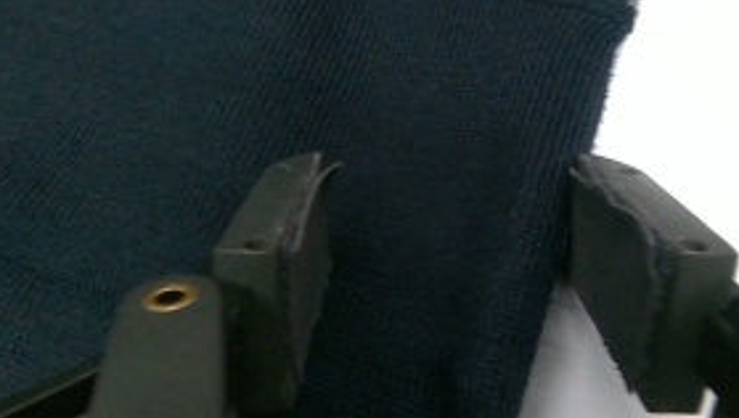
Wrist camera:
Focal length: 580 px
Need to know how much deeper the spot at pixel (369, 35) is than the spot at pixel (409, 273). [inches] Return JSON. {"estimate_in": 0.8}
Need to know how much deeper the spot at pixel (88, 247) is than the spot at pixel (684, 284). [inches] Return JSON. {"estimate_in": 1.5}
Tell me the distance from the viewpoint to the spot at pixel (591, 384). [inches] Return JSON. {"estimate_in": 3.9}
